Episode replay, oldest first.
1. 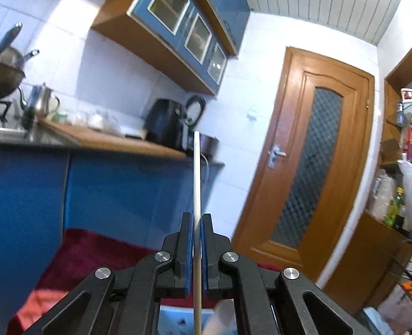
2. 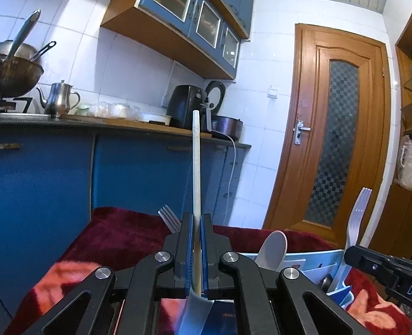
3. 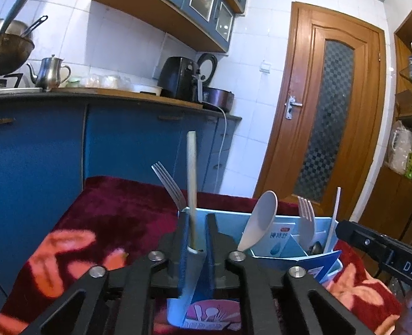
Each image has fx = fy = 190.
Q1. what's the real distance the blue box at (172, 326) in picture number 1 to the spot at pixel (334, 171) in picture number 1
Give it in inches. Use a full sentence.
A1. Taking depth into account, the blue box at (172, 326) in picture number 1 and the spot at pixel (334, 171) in picture number 1 are 58.5in apart.

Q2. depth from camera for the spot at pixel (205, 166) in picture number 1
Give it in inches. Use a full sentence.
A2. The spot at pixel (205, 166) in picture number 1 has a depth from the camera of 47.2in.

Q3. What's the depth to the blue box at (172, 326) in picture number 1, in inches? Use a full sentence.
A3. Looking through the camera, the blue box at (172, 326) in picture number 1 is about 6.2in away.

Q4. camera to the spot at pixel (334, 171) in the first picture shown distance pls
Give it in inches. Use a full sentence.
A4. Judging by eye, the spot at pixel (334, 171) in the first picture shown is 48.6in from the camera.

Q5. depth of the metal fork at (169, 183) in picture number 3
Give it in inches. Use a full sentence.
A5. The depth of the metal fork at (169, 183) in picture number 3 is 5.8in.

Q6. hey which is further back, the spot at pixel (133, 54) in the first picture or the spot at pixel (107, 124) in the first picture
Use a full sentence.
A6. As for the spot at pixel (133, 54) in the first picture and the spot at pixel (107, 124) in the first picture, the farther away is the spot at pixel (133, 54) in the first picture.

